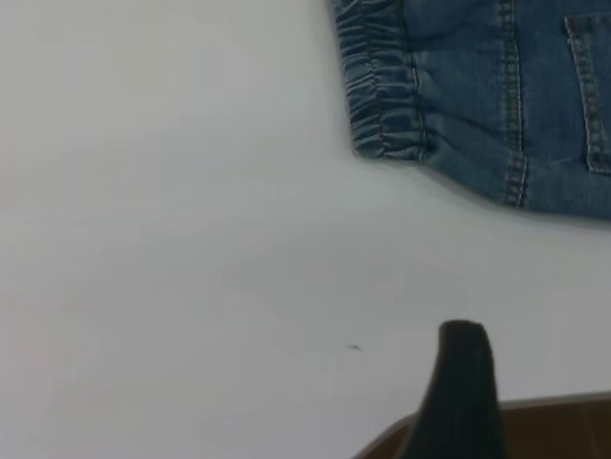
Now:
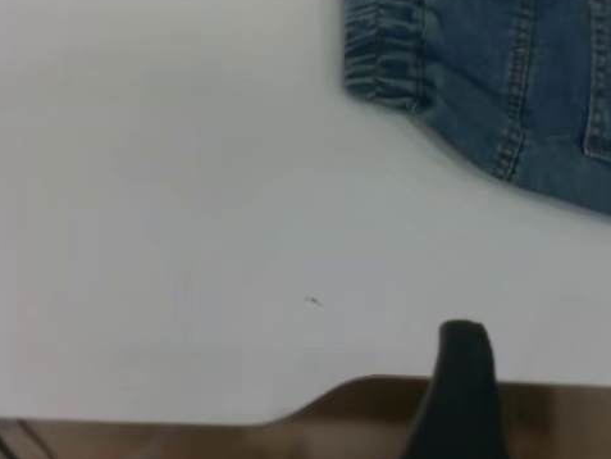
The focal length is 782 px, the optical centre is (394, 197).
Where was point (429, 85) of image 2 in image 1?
[432, 132]
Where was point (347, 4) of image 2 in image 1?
[347, 76]
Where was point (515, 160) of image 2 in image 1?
[524, 185]
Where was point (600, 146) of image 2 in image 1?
[603, 162]
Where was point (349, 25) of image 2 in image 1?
[350, 93]
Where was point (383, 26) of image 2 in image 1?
[382, 89]
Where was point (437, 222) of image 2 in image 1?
[460, 254]
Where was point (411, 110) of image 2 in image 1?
[419, 158]
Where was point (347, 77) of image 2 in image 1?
[356, 139]
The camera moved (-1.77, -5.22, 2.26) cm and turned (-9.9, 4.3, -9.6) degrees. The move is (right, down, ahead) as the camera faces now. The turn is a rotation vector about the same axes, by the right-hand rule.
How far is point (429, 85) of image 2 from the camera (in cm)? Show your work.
In image 1: (432, 132)
Lens distortion: small
Corrected for the turn = (432, 132) rotated by (9.9, -4.3, 9.6) degrees = (396, -4)
Shift in y = -4 − 85 = -89 px
Pixels from centre = -4 − 197 = -201 px
Depth = (focal length × move down − pixels from centre × move ahead) ÷ shift = (782 × (-5.22) − (-201) × 2.26) ÷ (-89) = (-4082.04 − (-454.26)) ÷ (-89) = -3627.78 ÷ (-89) = 40.8 cm
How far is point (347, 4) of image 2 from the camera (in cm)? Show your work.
In image 1: (347, 76)
Lens distortion: small
Corrected for the turn = (347, 76) rotated by (9.9, -4.3, 9.6) degrees = (318, -80)
Shift in y = -80 − 4 = -84 px
Pixels from centre = -80 − 197 = -277 px
Depth = (focal length × move down − pixels from centre × move ahead) ÷ shift = (782 × (-5.22) − (-277) × 2.26) ÷ (-84) = (-4082.04 − (-626.02)) ÷ (-84) = -3456.02 ÷ (-84) = 41.1 cm
